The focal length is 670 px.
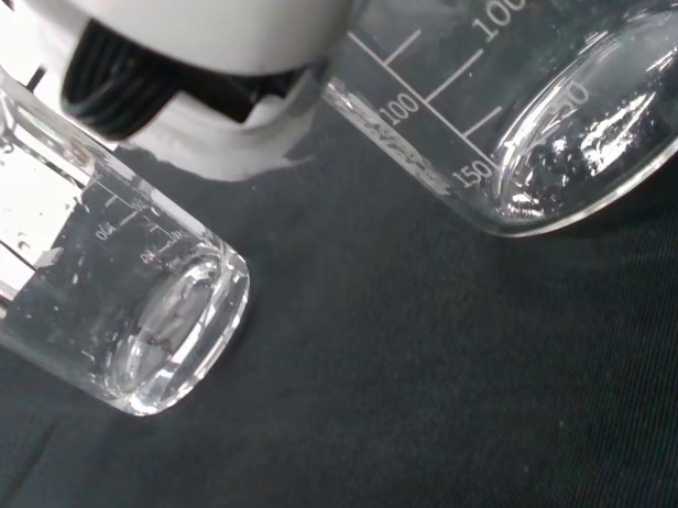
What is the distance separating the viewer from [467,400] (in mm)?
128

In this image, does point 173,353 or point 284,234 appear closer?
point 173,353

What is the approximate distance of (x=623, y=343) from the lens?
11.3cm

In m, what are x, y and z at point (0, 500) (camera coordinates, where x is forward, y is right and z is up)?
(0.253, -0.126, -0.092)

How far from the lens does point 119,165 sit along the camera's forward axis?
20.4cm

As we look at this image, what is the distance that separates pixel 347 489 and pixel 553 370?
0.157 ft

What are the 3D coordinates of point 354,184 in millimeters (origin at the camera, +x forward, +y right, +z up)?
(217, 5, 23)

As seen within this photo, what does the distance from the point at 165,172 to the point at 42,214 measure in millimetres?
210

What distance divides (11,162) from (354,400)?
0.353 feet

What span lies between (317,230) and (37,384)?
17.3 cm

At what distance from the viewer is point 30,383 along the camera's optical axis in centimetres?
31.6

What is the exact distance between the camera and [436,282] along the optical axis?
15.7cm

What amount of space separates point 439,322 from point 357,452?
3.3 centimetres

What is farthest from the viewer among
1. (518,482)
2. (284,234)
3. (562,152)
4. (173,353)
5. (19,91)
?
(284,234)

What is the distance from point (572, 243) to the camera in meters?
0.14

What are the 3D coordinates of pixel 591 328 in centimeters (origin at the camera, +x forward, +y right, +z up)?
(11.9, 4.4, -1.3)

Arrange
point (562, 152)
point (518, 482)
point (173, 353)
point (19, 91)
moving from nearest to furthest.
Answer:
1. point (518, 482)
2. point (562, 152)
3. point (19, 91)
4. point (173, 353)

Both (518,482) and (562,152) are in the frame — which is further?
(562,152)

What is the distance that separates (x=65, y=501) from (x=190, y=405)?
0.188 ft

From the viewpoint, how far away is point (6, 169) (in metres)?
0.17

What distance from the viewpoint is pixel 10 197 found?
0.582 ft

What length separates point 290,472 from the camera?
151 millimetres

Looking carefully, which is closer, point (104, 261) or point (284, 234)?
point (104, 261)
